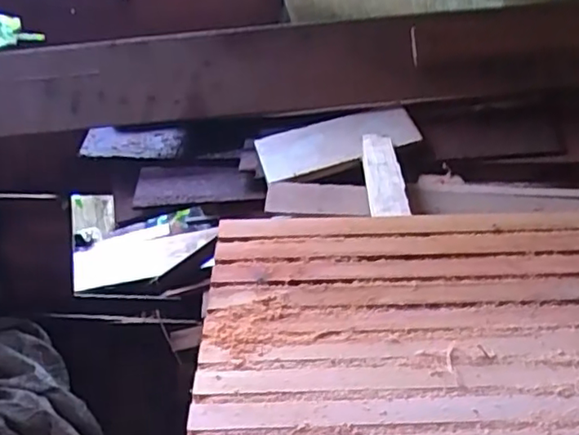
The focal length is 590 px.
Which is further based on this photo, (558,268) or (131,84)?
(131,84)

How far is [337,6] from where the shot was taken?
41.36 inches

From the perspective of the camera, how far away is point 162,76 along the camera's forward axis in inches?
37.09

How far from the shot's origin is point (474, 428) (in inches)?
17.30

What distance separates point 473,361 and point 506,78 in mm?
617

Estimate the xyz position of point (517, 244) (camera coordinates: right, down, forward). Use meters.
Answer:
(0.235, 0.028, 0.599)

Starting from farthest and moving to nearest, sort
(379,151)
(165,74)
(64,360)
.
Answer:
(64,360) > (165,74) > (379,151)

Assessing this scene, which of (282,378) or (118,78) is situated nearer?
(282,378)

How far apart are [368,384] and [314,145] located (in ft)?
1.650

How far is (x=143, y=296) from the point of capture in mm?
1395

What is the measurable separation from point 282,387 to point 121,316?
3.168 feet

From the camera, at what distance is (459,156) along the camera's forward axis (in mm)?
903

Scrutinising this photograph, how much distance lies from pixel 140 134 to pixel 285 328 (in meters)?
0.584

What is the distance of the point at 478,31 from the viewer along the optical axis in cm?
95.2

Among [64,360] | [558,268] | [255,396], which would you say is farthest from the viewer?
[64,360]

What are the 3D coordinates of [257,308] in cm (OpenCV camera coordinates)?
(-2.8, 8.3, 54.2)

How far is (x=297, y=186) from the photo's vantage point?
0.831 meters

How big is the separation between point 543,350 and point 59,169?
1.074 m

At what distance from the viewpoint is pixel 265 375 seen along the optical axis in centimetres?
48.4

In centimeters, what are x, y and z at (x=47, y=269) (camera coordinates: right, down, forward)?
(-54.1, 11.7, 137.7)

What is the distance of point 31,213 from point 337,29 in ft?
2.508

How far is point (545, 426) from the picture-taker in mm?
437
